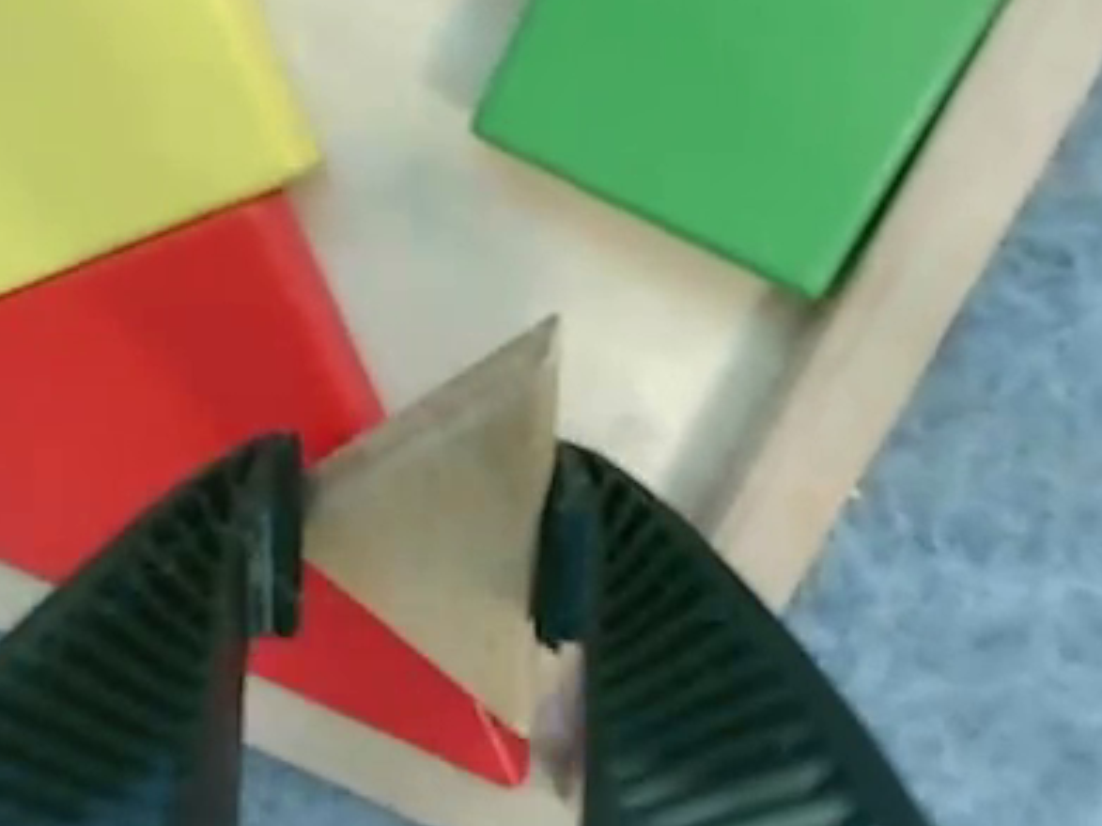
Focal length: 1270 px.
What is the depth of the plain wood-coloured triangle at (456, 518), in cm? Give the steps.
Real size ≈ 2.1 cm
Opposite edges: (315, 509), (537, 524)
Size in the image = √((537 - 315)² + (524 - 509)²) = 223 px
Distance from the camera = focal length × real size / size in the image = 1270 × 2.1 / 223 = 12.0 cm
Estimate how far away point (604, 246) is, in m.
0.124
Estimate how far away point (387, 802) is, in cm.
13.7
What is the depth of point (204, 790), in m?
0.084
